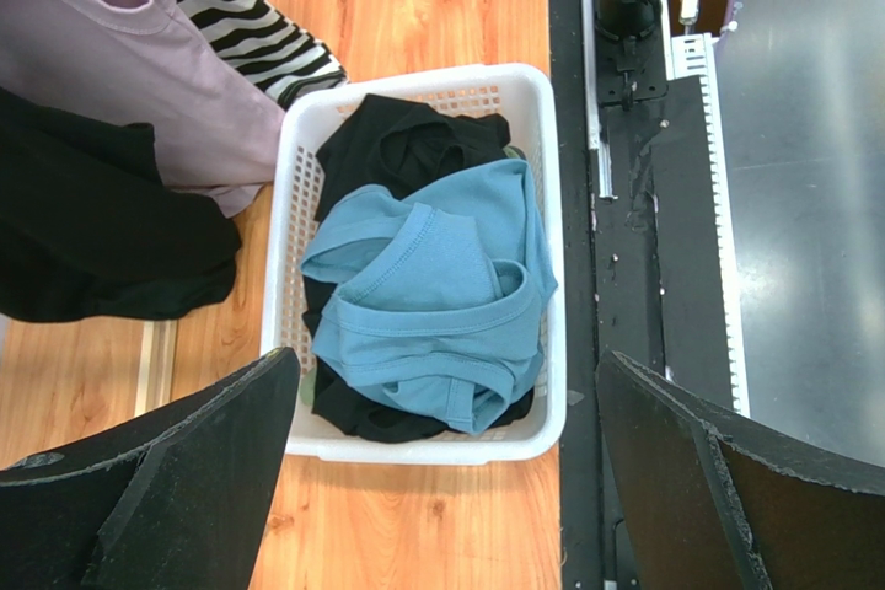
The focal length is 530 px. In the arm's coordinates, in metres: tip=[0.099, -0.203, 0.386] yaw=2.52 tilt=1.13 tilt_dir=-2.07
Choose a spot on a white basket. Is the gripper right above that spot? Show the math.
White basket: pixel (477, 91)
Going straight down, the gripper lands at: (541, 406)
Error right in the image ≈ -0.051 m
Error up in the image ≈ 0.292 m
Image right, in the arm's axes = (cos(yaw), sin(yaw)) = (cos(2.52), sin(2.52)) = (-0.813, 0.582)
Image up, in the arm's axes = (-sin(yaw), cos(yaw)) = (-0.582, -0.813)
Move = error right · image right + error up · image up = -0.051 · (-0.813, 0.582) + 0.292 · (-0.582, -0.813) = (-0.128, -0.267) m
Goal = tip + move = (0.099, -0.203) + (-0.128, -0.267) = (-0.029, -0.470) m
Distance to move = √((-0.128)² + (-0.267)²) = 0.296 m
Lined up (within 0.02 m)? 0.296 ≥ 0.02, so no
